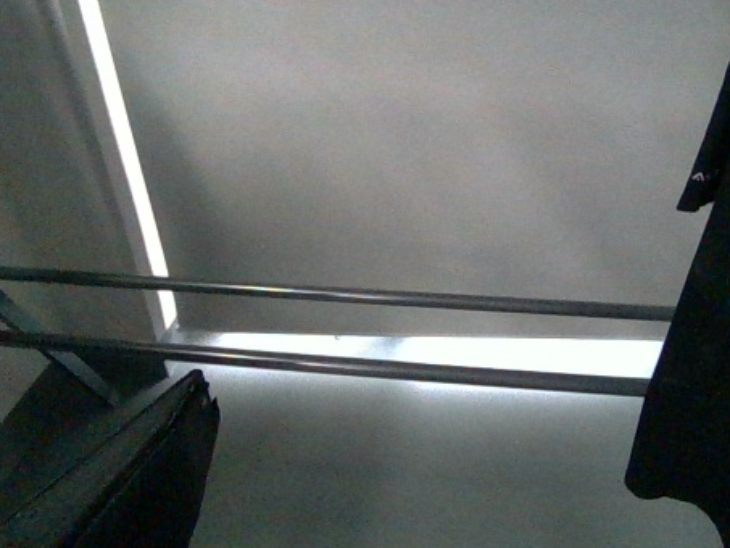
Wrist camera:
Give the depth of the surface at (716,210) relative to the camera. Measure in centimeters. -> 62.7 centimeters
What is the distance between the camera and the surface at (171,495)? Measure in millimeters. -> 88 millimeters
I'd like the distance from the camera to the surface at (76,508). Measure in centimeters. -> 7.4 centimeters
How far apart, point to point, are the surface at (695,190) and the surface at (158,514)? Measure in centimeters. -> 69.4 centimeters
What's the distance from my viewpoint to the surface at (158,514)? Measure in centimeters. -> 8.4 centimeters
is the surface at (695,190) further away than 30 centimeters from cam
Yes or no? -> yes
